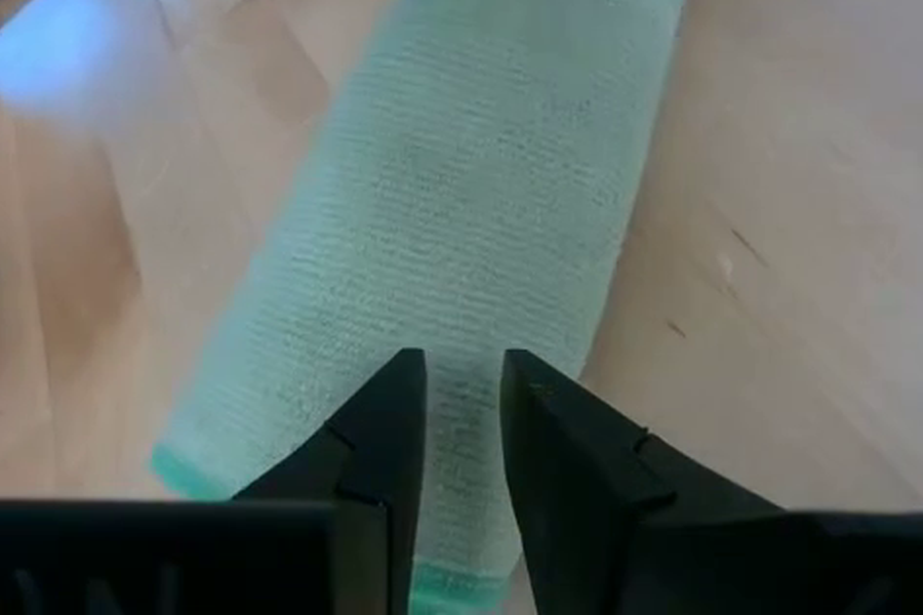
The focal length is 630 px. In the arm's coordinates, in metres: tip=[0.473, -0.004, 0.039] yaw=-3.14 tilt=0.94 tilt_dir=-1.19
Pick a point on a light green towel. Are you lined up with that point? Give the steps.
Light green towel: at (438, 250)
Where the gripper would land, going straight down: (485, 395)
Error right in the image ≈ -0.005 m
Error up in the image ≈ 0.029 m
Image right, in the arm's axes = (cos(yaw), sin(yaw)) = (cos(-3.14), sin(-3.14)) = (-1.000, -0.002)
Image up, in the arm's axes = (-sin(yaw), cos(yaw)) = (0.002, -1.000)
Move = error right × image right + error up × image up = -0.005 × (-1.000, -0.002) + 0.029 × (0.002, -1.000) = (0.005, -0.029) m
New position = tip + move = (0.473, -0.004) + (0.005, -0.029) = (0.478, -0.033) m
Distance to move = √(0.005² + (-0.029)²) = 0.029 m
Lined up (within 0.02 m)? 0.029 ≥ 0.02, so no
